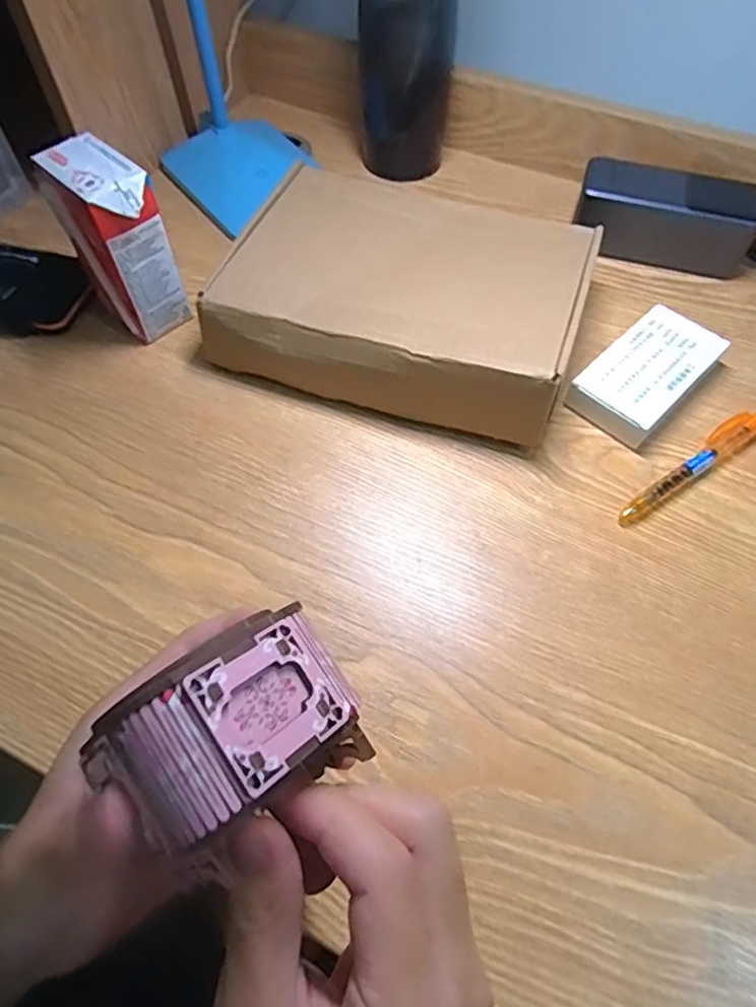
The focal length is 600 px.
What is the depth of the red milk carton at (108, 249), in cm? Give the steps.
Edge pixels: (68, 138), (177, 327)
True size ≈ 14.3 cm
Apparent size = √((177 - 68)² + (327 - 138)²) = 218 px
Distance from the camera = focal length · true size / apparent size = 600 · 14.3 / 218 = 39.4 cm
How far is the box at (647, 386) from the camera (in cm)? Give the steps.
Edge pixels: (692, 320), (593, 425)
True size ≈ 9.5 cm
Apparent size = √((692 - 593)² + (425 - 320)²) = 144 px
Distance from the camera = focal length · true size / apparent size = 600 · 9.5 / 144 = 39.6 cm
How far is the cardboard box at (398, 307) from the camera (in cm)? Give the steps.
Edge pixels: (198, 292), (566, 378)
True size ≈ 25.9 cm
Apparent size = √((566 - 198)² + (378 - 292)²) = 378 px
Distance from the camera = focal length · true size / apparent size = 600 · 25.9 / 378 = 41.1 cm
